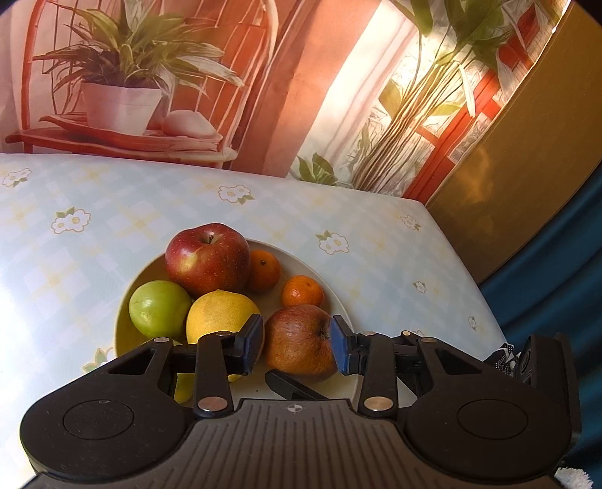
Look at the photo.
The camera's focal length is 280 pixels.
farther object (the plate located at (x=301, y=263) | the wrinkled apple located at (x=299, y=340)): the plate
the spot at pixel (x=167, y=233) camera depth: 24.6 cm
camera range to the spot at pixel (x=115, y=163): 27.6 cm
